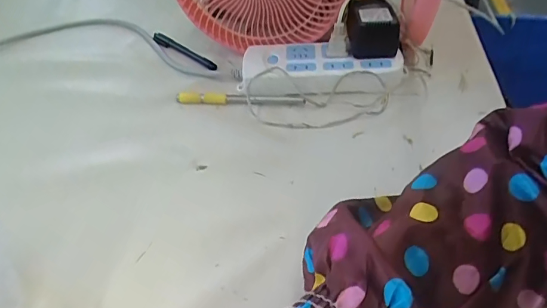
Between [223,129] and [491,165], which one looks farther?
[223,129]

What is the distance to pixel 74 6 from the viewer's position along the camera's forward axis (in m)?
0.810

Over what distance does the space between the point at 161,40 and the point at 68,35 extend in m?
0.157

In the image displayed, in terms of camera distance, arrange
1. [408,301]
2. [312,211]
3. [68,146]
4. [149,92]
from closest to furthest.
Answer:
[408,301] → [312,211] → [68,146] → [149,92]

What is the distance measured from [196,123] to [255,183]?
4.55 inches

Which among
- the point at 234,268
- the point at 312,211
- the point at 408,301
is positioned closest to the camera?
the point at 408,301

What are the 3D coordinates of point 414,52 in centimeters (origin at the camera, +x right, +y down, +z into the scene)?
(17.3, -12.5, 52.2)

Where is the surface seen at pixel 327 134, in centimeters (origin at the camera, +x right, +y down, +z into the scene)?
(5.7, -2.1, 44.5)

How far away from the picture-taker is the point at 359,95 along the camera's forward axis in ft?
1.571

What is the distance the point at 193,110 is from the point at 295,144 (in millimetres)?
137

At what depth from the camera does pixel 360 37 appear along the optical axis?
496 millimetres

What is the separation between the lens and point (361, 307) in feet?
0.707

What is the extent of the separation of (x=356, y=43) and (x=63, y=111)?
37.0 centimetres

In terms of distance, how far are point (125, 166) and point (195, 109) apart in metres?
0.101

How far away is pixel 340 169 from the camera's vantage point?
407 mm

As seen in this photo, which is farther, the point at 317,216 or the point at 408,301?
the point at 317,216

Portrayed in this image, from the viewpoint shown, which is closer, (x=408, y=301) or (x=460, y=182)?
(x=408, y=301)

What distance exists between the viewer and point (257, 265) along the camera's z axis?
0.337 m

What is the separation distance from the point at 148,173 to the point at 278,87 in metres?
0.170

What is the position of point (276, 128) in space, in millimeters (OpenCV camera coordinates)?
(3, -27, 456)

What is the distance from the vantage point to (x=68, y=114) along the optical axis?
0.523 metres

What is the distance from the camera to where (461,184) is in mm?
273

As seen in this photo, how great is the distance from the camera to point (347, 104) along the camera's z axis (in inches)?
18.36
